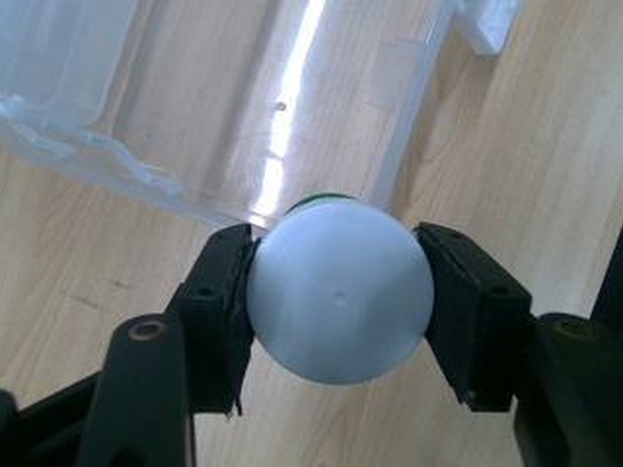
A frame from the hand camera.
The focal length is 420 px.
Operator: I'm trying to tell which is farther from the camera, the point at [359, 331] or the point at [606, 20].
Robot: point at [606, 20]
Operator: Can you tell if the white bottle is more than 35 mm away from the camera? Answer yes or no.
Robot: Yes
